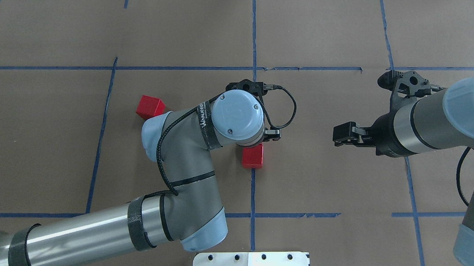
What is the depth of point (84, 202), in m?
0.76
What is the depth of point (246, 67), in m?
0.90
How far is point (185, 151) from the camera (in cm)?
48.3
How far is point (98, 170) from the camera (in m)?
0.79
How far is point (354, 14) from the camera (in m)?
0.97
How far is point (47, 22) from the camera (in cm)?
94.2
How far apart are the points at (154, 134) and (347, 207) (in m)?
0.51
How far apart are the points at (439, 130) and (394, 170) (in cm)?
44.4
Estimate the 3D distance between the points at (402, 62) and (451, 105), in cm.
59.0
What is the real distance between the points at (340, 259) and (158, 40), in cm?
76.7
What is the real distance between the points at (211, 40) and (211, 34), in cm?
2.0
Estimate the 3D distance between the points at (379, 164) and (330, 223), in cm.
19.9
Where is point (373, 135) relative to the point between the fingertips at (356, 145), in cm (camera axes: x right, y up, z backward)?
-0.8, 3.3, 12.2
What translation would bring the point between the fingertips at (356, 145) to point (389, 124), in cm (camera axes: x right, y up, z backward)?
0.5, 5.2, 15.3
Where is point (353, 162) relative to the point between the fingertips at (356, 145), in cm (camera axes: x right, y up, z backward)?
4.3, -6.4, -16.7
